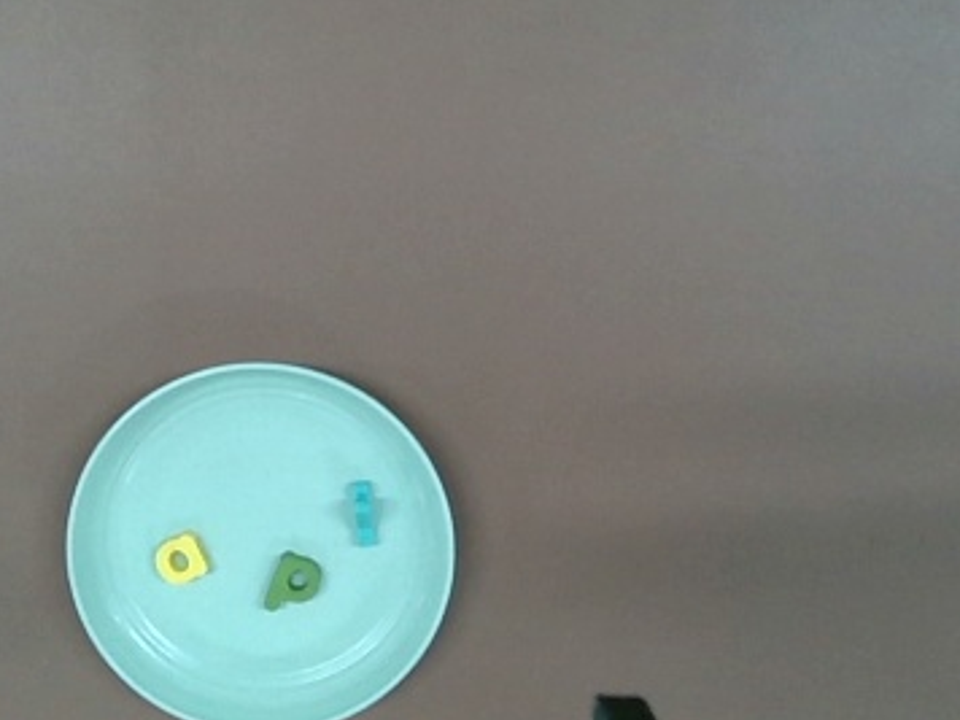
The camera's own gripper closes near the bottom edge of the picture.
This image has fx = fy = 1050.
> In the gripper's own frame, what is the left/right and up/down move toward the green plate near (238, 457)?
Left by 0.051m, then down by 0.046m.
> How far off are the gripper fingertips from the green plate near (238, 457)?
About 0.386m.
